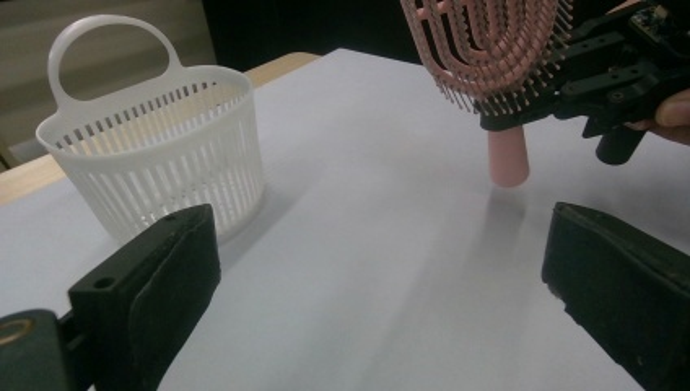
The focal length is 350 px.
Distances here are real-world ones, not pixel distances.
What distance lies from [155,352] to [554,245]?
89 millimetres

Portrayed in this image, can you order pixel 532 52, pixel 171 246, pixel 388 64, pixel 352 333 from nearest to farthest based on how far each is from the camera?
pixel 171 246, pixel 532 52, pixel 352 333, pixel 388 64

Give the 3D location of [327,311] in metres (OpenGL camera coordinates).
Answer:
(-0.010, -0.073, -0.221)

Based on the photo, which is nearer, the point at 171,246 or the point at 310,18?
the point at 171,246

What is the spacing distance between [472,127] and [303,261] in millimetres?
264

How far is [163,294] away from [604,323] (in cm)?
8.8

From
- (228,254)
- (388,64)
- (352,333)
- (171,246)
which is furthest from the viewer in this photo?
(388,64)

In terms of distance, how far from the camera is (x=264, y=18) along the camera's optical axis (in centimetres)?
137.0

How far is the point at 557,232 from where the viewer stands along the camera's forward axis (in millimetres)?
83

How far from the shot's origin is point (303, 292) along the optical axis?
232mm

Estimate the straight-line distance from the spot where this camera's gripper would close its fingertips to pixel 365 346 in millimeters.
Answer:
123

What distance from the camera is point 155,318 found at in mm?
64

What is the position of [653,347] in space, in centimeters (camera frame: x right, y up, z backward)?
(5.4, -2.7, -6.1)

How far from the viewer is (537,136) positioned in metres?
0.39

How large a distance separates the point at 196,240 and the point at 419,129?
1.160ft

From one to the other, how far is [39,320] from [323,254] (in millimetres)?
206

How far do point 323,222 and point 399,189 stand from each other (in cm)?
7.9

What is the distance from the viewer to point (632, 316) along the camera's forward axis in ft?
0.21

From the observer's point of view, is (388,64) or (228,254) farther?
(388,64)

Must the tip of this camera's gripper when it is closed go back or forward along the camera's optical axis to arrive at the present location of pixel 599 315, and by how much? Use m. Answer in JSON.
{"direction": "back", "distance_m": 0.040}

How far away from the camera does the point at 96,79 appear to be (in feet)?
4.25

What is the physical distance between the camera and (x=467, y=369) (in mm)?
194

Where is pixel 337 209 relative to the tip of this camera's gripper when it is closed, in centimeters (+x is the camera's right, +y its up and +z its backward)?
(-1.6, -0.5, -18.3)

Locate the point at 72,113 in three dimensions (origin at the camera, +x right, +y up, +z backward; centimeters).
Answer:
(-17.5, 5.3, -22.5)

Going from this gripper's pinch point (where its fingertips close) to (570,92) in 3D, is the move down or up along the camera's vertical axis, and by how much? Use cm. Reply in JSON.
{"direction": "up", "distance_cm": 6.4}

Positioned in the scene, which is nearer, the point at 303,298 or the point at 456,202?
the point at 303,298

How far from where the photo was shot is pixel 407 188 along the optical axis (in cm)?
31.8
